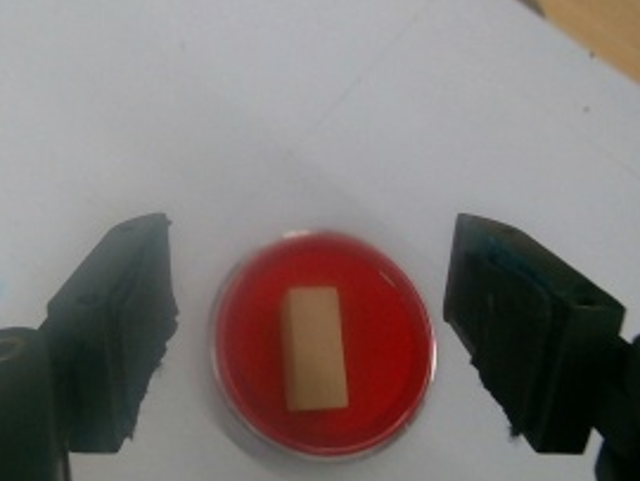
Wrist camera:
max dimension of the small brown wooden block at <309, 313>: 3.5 cm.
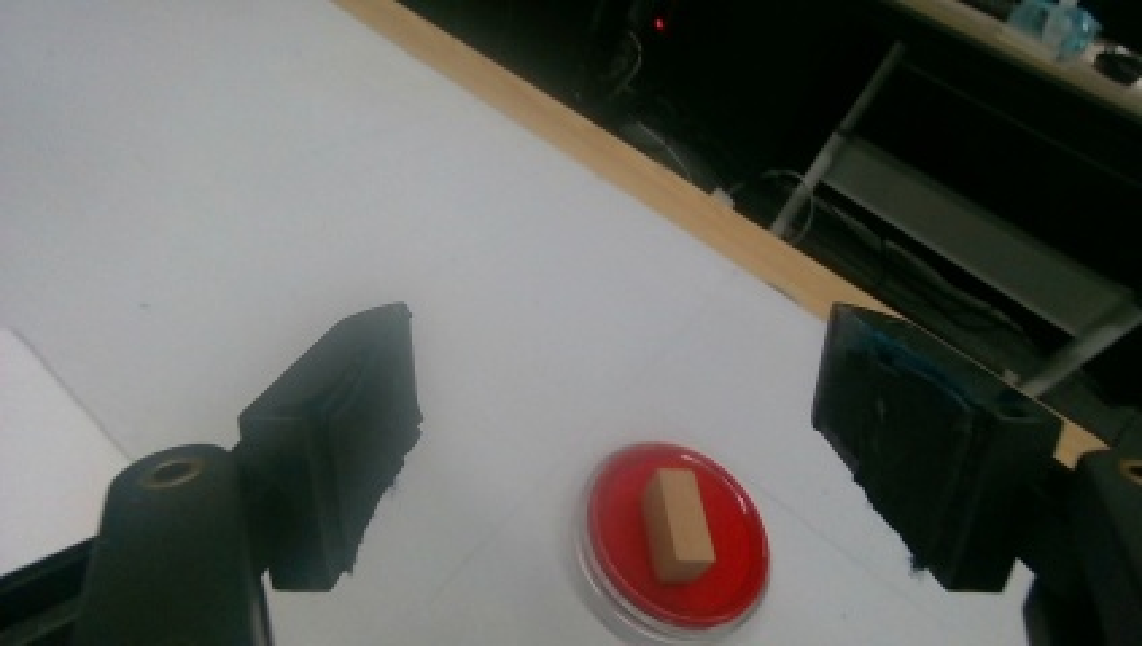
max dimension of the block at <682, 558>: 3.9 cm.
